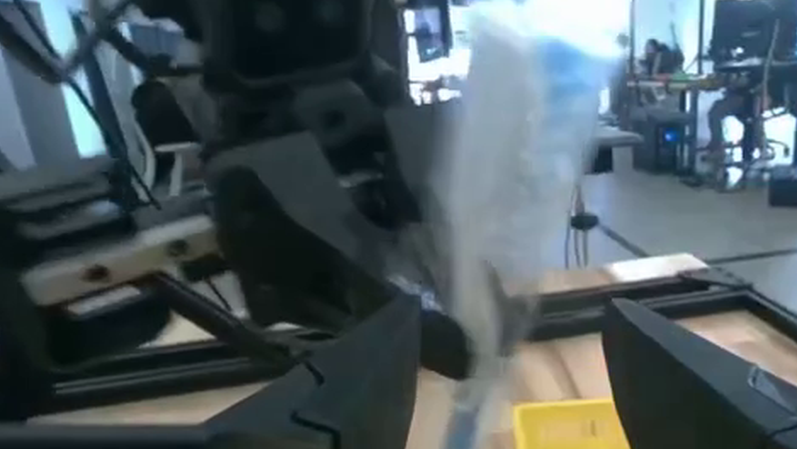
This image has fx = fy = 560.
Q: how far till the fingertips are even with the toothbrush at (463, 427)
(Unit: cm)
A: 0.9cm
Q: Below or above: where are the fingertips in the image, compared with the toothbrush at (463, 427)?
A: above
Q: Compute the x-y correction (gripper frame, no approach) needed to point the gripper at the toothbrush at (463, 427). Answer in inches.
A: left: 0.5in and down: 1.4in
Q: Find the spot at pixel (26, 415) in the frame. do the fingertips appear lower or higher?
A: higher
